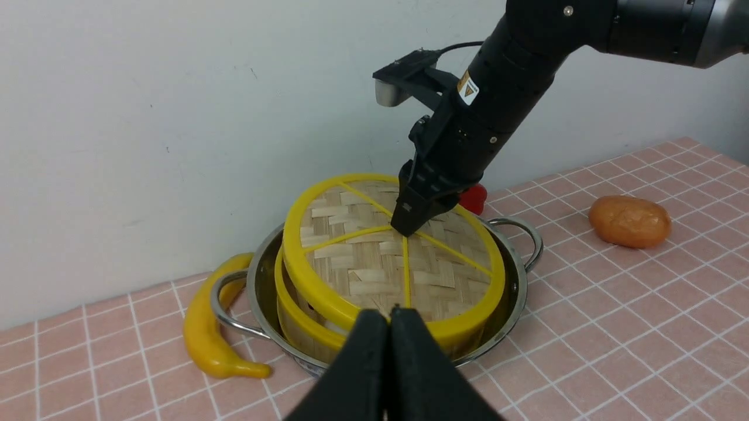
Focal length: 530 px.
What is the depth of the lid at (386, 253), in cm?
50.8
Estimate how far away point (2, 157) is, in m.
0.466
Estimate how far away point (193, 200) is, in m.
0.574
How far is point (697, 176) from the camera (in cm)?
83.8
